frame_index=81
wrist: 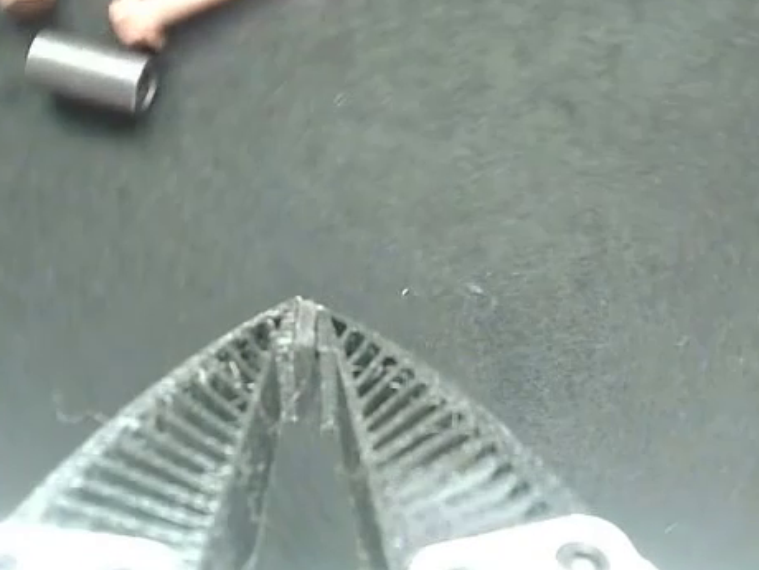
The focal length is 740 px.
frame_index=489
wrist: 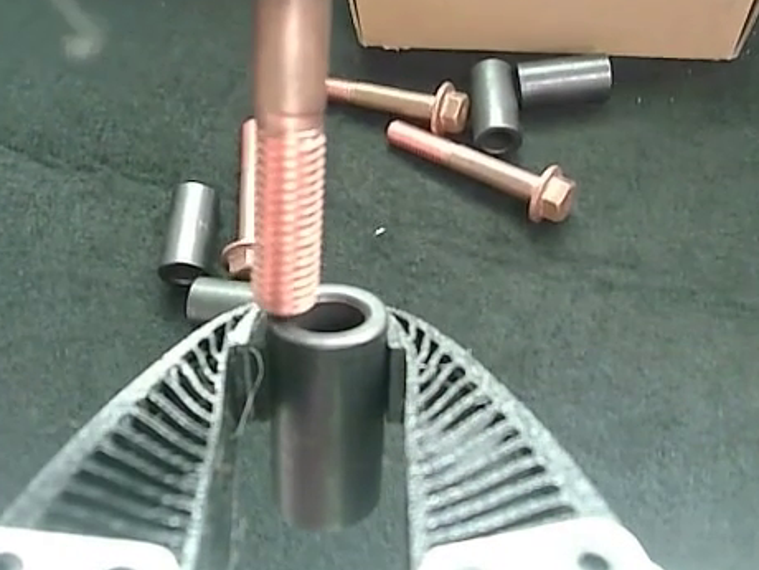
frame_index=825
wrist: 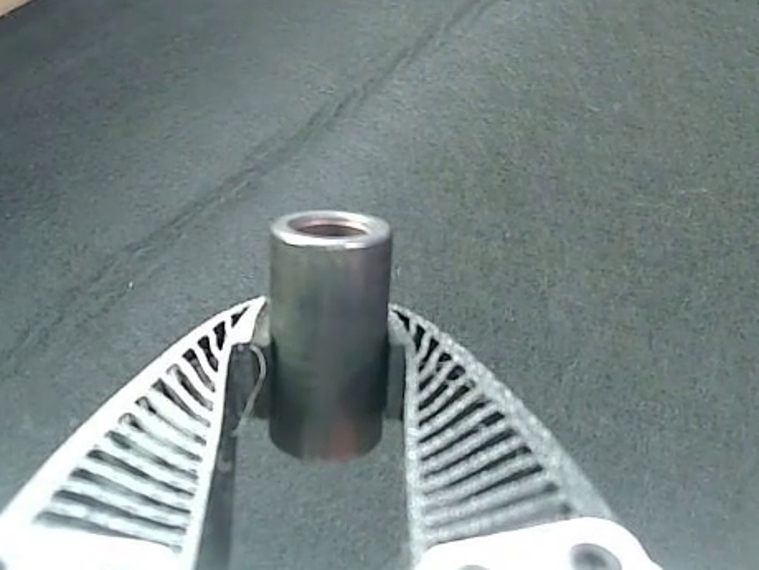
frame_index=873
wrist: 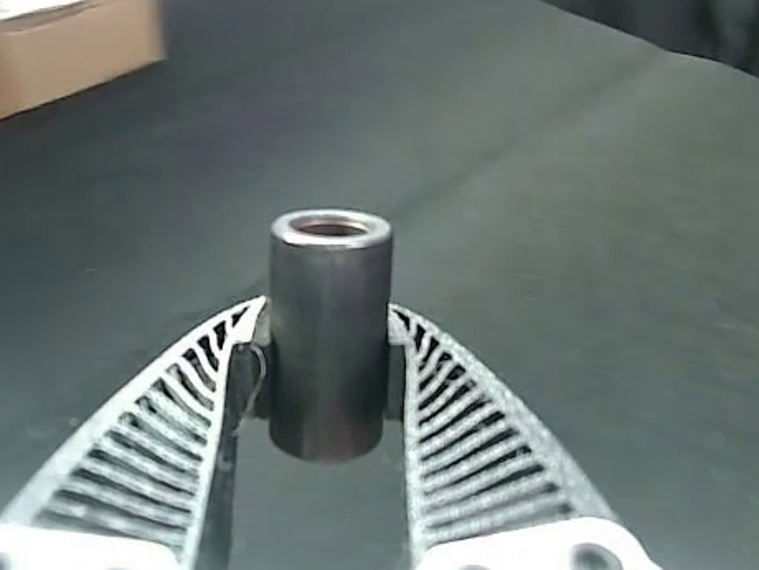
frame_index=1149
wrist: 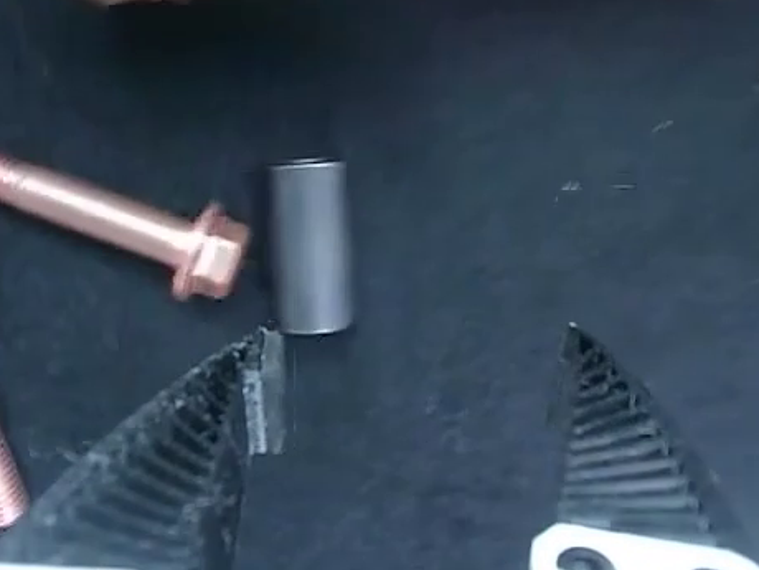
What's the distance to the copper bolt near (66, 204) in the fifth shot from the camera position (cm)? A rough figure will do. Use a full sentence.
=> Relative to the camera, the copper bolt near (66, 204) in the fifth shot sits at a depth of 15cm.
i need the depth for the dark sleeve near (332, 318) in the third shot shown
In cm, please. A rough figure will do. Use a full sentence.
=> The range from the camera to the dark sleeve near (332, 318) in the third shot shown is 12cm.
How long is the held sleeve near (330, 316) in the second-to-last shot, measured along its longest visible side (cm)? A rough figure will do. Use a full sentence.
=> The overall length of the held sleeve near (330, 316) in the second-to-last shot works out to 4cm.
